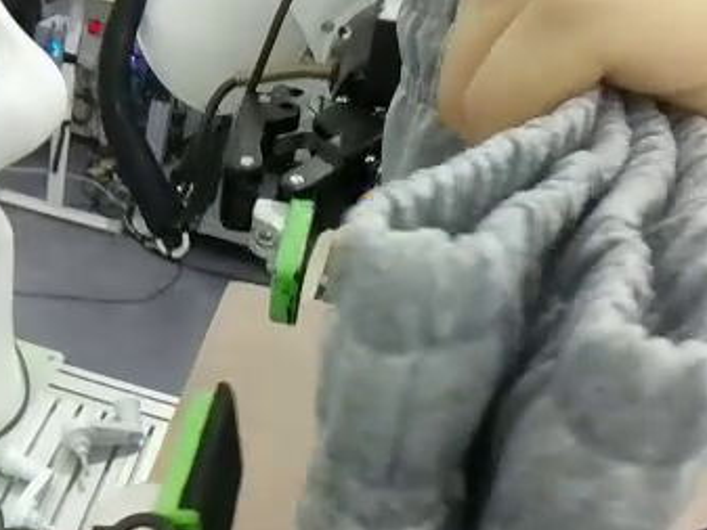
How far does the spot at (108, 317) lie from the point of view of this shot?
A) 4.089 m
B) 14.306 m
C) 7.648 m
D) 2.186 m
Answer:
D
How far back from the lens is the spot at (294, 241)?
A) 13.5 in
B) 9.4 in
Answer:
B
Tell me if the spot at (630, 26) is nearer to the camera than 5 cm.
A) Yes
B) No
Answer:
B
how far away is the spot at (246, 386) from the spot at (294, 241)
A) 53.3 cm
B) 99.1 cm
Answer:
A
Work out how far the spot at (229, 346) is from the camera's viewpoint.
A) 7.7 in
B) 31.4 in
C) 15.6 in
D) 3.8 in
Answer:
B
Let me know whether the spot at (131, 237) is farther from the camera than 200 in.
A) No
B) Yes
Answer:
A
